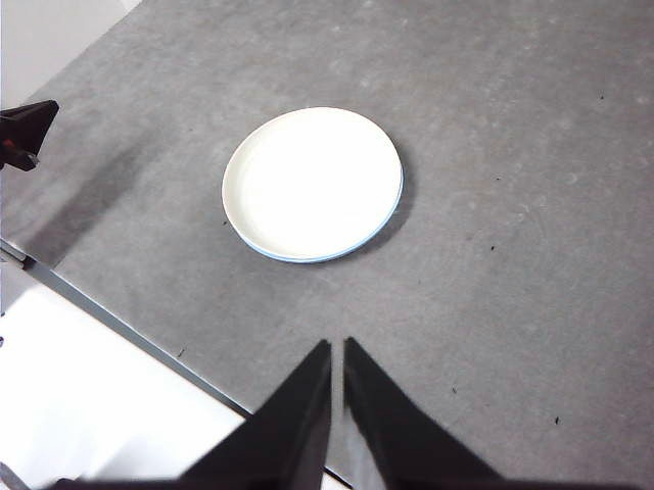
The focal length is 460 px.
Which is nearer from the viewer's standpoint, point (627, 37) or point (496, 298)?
point (496, 298)

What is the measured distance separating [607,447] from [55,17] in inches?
36.16

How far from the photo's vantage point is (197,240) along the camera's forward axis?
53.7 cm

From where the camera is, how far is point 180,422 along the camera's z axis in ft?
1.408

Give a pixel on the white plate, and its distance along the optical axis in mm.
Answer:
(309,180), 540 mm

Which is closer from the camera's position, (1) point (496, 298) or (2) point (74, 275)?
(1) point (496, 298)

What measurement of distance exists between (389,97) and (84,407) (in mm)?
495

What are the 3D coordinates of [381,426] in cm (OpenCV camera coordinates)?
(0.8, 3.1, 7.9)

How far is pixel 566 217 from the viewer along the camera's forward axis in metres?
0.461

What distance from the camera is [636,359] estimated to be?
15.04 inches

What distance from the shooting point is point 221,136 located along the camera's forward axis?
2.039ft

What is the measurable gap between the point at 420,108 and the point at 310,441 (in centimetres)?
54.7

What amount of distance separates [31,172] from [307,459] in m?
0.725

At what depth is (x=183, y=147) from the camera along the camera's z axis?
0.623 m

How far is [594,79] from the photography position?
21.56 inches

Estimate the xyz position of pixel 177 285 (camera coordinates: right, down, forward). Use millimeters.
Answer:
(-174, 46, 509)

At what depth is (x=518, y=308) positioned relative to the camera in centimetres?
42.3

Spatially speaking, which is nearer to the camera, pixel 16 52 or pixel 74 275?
pixel 74 275
